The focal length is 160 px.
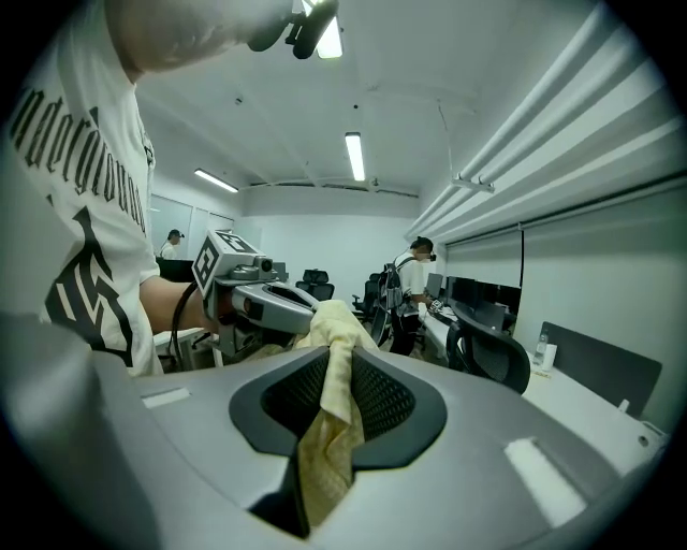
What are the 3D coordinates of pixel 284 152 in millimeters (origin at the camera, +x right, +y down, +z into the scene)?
(-1236, -2465, 2800)

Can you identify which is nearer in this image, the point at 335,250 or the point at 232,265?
the point at 232,265

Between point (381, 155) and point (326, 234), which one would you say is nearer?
point (381, 155)

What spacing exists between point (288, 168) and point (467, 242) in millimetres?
4051

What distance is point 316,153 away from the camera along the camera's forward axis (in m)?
2.796

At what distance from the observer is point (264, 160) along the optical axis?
10.079 feet

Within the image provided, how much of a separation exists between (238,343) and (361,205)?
13.871 feet

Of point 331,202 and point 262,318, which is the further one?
point 331,202

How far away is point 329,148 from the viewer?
2649mm

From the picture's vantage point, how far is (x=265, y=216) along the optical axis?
167.69 inches

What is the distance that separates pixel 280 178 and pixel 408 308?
4.509 meters

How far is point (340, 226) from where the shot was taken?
4.015 meters

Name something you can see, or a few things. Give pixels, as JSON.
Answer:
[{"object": "cloth", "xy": [329, 430]}]

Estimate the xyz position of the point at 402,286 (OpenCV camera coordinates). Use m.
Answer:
(0.584, 0.155, 1.593)

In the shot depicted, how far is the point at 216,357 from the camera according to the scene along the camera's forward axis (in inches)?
41.29

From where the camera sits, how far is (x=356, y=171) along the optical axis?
2458 mm

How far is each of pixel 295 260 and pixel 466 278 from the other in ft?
12.160

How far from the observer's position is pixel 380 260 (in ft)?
12.793
